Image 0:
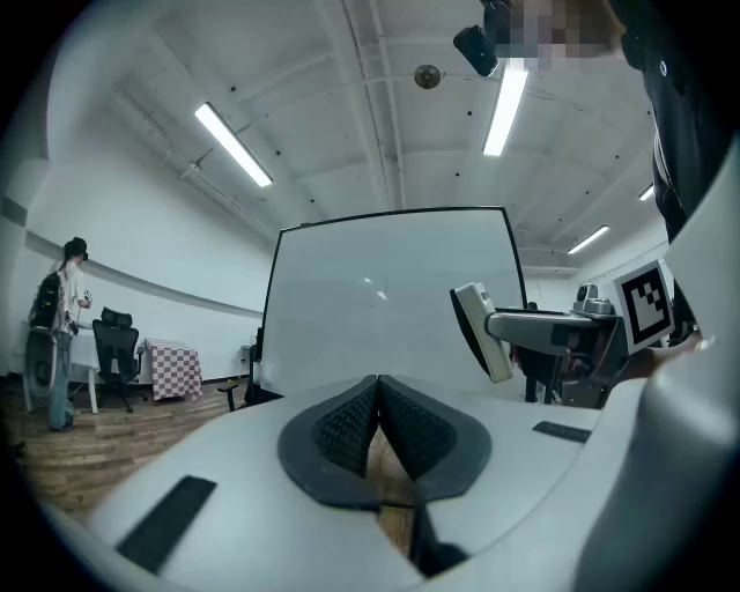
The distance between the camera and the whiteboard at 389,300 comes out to 712 mm.
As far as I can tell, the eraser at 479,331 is 161 mm from the camera.
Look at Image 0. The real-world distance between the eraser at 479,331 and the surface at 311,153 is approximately 2981 mm.
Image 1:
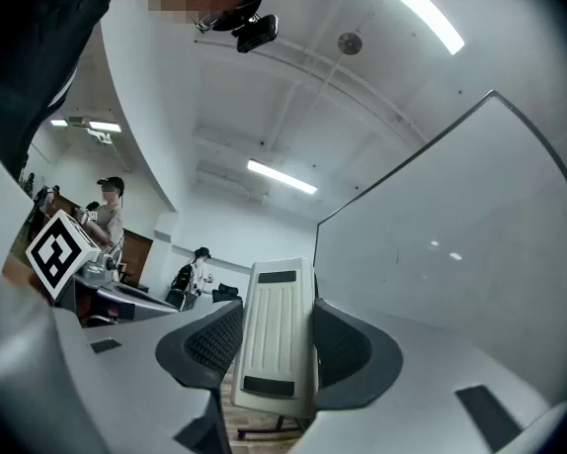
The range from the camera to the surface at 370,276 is 552 mm.
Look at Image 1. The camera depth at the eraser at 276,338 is 85 mm.
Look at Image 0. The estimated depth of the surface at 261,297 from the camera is 3614 mm.
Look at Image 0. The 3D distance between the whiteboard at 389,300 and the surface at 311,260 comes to 458 mm.
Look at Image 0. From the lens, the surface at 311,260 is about 867 mm away.
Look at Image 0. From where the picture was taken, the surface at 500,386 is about 514 mm away.
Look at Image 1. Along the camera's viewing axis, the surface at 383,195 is 607 mm out.
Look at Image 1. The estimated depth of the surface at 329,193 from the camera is 3474 mm.
